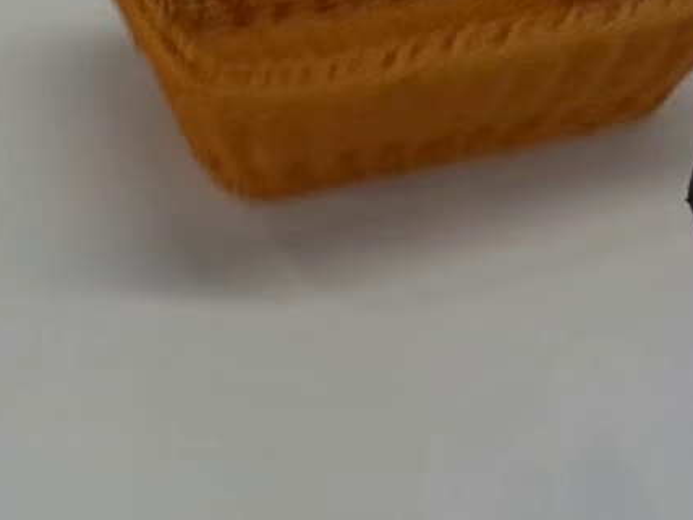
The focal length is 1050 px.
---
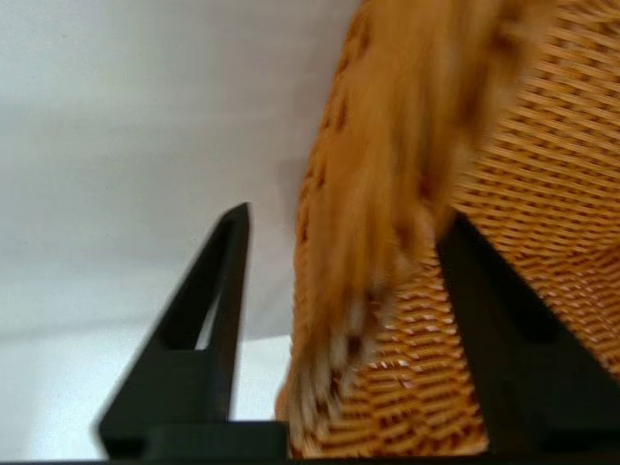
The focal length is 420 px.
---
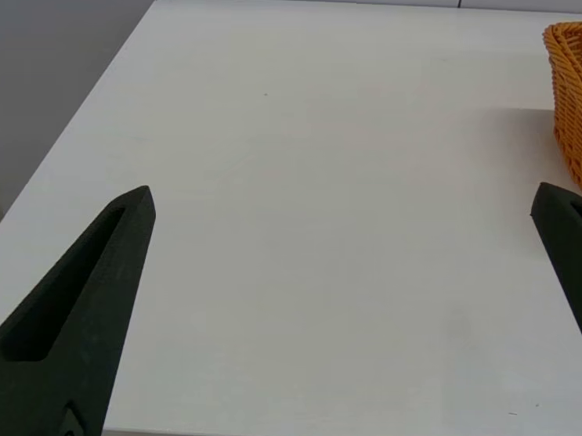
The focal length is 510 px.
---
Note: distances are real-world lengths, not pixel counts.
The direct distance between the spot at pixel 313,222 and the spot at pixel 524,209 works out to 17.1 centimeters.
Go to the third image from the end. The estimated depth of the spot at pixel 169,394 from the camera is 37.0 centimeters.
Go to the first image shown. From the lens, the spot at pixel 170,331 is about 39.2 centimeters away.
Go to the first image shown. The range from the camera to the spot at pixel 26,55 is 51.8 centimeters.
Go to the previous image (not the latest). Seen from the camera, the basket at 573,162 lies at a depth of 20.9 centimeters.
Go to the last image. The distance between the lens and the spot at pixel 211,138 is 46.0 centimeters.
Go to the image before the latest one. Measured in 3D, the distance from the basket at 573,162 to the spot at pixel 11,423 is 30.4 centimeters.
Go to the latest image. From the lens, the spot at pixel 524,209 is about 39.7 centimeters away.
